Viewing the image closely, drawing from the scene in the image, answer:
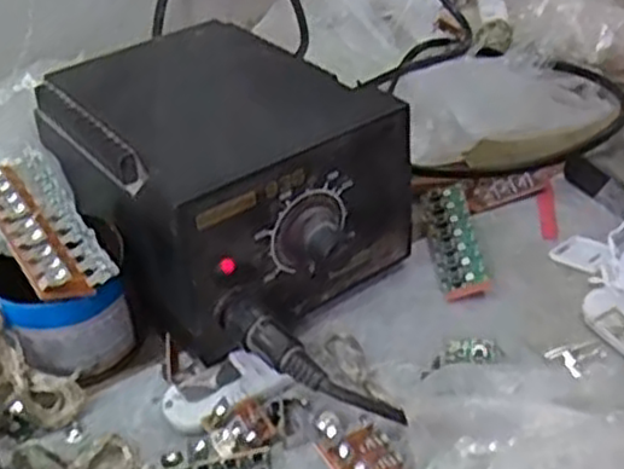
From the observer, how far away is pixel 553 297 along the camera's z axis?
373 millimetres

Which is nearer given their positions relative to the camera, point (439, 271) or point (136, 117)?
point (136, 117)

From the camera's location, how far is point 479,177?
0.429 m

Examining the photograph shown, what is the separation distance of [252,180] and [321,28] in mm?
276

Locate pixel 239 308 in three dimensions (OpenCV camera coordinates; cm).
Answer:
(-2.8, 2.9, 32.1)

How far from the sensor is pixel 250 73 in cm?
37.2

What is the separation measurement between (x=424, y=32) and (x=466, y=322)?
26.9 centimetres

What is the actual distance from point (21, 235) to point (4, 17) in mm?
202

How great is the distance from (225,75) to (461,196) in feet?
0.425

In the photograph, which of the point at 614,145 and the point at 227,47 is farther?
the point at 614,145

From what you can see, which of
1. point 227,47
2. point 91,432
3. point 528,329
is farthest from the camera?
point 227,47

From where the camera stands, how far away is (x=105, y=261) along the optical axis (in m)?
0.322

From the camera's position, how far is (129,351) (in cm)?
34.9

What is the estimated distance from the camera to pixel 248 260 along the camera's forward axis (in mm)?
324

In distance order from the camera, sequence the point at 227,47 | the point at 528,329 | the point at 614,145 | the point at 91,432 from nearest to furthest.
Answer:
the point at 91,432
the point at 528,329
the point at 227,47
the point at 614,145

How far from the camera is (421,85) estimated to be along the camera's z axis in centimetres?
46.5

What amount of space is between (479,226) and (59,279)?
19.9 centimetres

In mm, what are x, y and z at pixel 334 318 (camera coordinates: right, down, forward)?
(10, 37, 361)

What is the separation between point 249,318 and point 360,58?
0.278 meters

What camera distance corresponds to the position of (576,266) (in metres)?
0.378

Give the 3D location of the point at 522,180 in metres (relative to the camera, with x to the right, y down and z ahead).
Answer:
(0.108, -0.028, 0.424)

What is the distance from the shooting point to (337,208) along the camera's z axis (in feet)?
1.120

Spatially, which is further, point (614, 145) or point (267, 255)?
point (614, 145)
